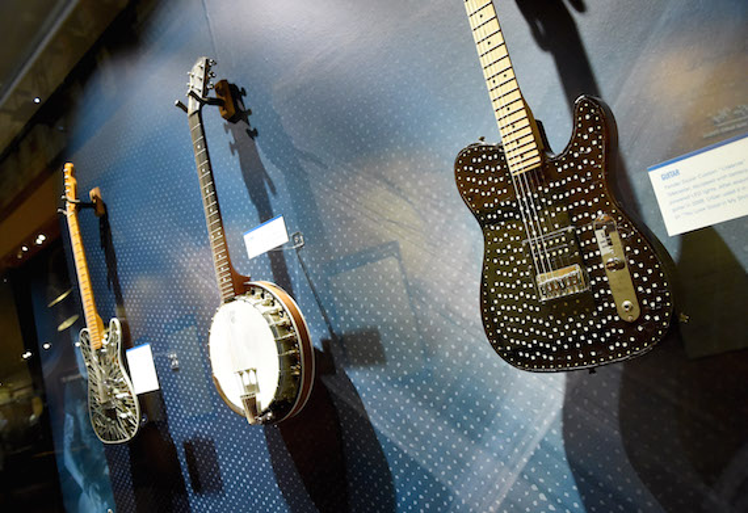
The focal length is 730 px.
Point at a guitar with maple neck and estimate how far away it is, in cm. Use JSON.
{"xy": [100, 344], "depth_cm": 234.8}
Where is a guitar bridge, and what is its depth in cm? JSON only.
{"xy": [557, 264], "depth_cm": 132.1}
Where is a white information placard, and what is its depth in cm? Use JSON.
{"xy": [704, 186], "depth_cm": 127.6}
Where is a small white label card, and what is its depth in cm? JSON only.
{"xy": [142, 369], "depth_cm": 229.1}
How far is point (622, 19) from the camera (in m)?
1.390
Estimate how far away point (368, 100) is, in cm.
176.4
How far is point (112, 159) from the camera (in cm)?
250.7
